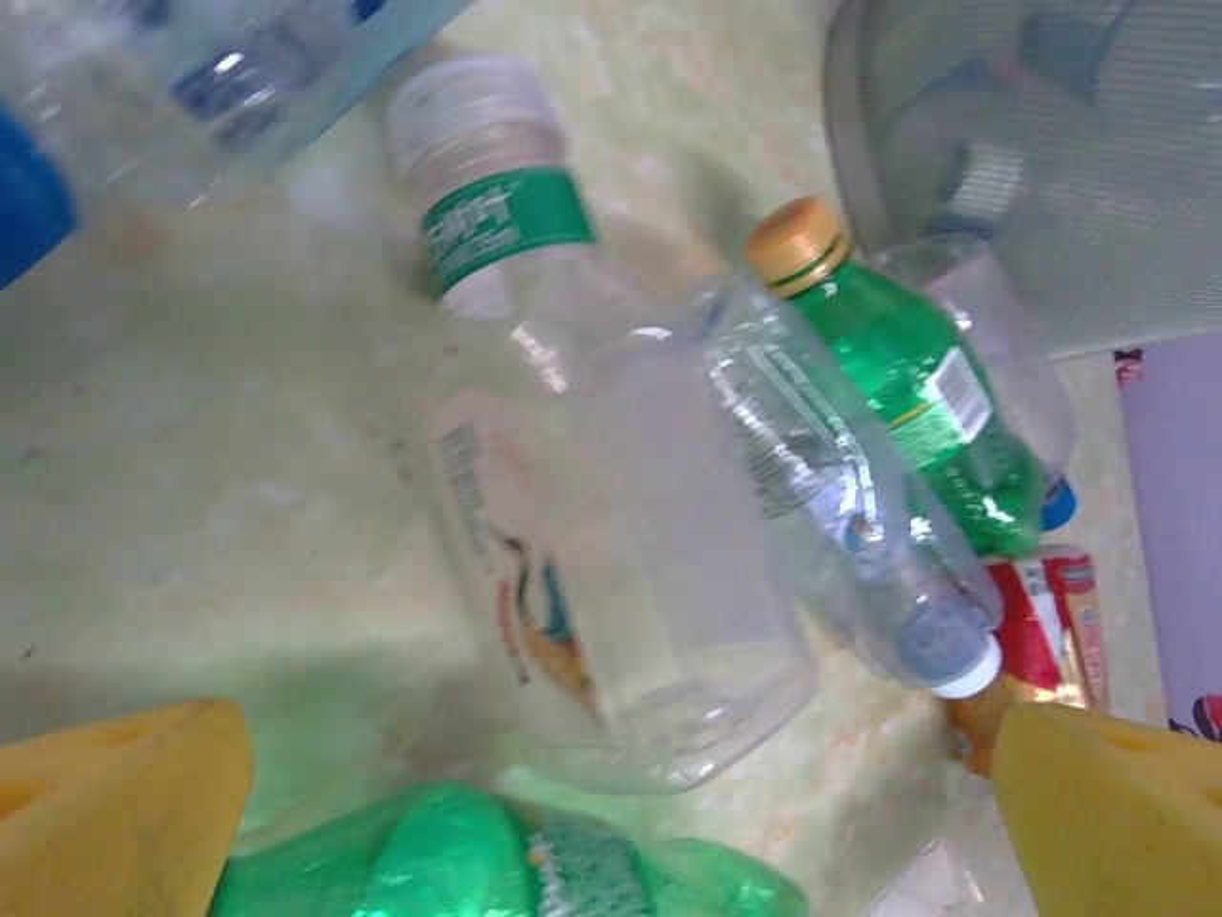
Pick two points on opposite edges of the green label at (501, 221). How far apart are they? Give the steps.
Physical size ~ 3.6 cm
Edges: (429, 246), (579, 196)
Size in the image = sqrt((579 - 429)**2 + (246 - 196)**2) = 158 px
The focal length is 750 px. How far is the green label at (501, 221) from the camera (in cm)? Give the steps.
Distance = focal length * physical size / size in the image = 750 * 3.6 / 158 = 17.1 cm
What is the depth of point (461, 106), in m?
0.166
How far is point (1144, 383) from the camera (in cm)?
63.5
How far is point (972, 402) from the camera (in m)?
0.254
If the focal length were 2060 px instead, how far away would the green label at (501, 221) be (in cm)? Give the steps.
Distance = focal length * physical size / size in the image = 2060 * 3.6 / 158 = 46.9 cm
